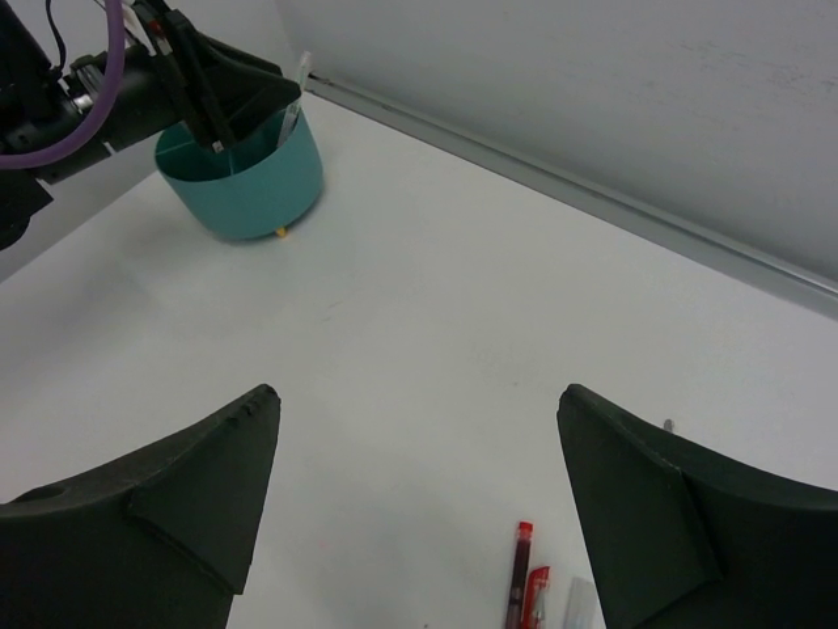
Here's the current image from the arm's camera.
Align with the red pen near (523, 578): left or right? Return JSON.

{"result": "right"}

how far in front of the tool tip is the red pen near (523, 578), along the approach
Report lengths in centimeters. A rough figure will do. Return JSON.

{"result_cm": 1}

